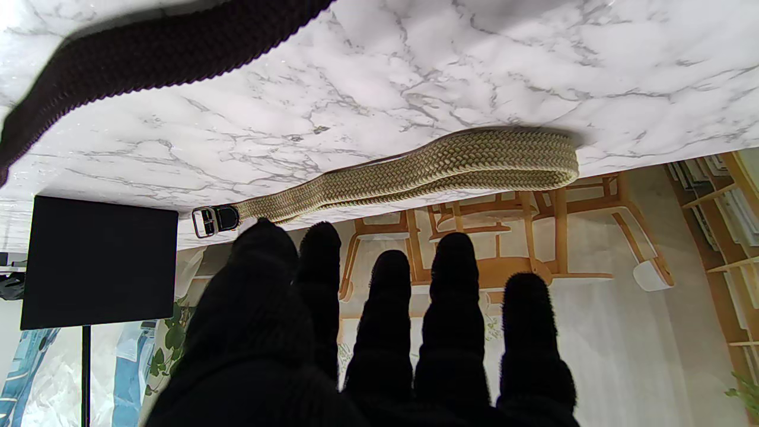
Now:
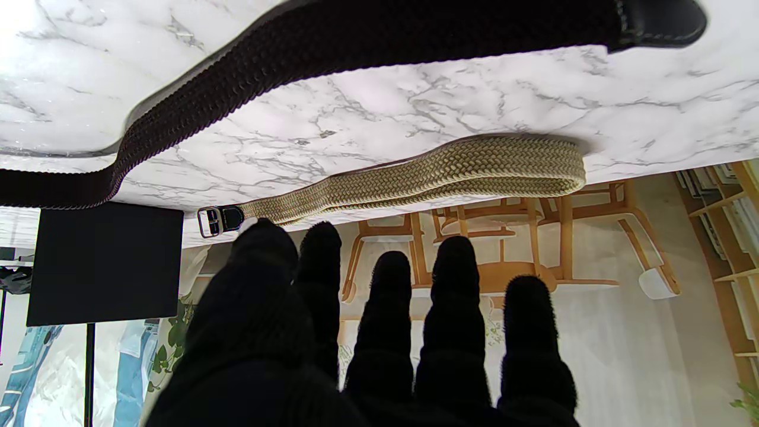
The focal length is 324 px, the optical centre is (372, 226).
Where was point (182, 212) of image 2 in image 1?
[177, 213]
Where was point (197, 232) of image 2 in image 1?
[192, 233]
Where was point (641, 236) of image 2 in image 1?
[635, 229]
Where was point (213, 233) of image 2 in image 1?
[208, 234]
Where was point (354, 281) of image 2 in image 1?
[351, 280]
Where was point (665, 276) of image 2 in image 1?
[658, 268]
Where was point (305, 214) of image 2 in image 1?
[300, 212]
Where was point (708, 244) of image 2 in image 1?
[701, 235]
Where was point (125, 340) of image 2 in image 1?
[121, 344]
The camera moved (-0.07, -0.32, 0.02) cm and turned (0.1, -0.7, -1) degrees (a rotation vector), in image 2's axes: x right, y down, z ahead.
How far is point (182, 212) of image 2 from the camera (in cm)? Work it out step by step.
Same point in image 1: (177, 213)
Lens distortion: small
With the camera's turn undone = (177, 213) rotated by (-0.1, 0.7, 1) degrees = (183, 210)
Disparity in y = 210 − 212 = -2 px, too small to triangulate
Depth ≈ 45.7 cm
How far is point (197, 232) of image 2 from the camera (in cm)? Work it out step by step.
Same point in image 1: (192, 233)
Lens distortion: small
With the camera's turn undone = (192, 233) rotated by (-0.1, 0.7, 1) degrees = (197, 230)
Disparity in y = 230 − 232 = -2 px, too small to triangulate
Depth ≈ 56.4 cm
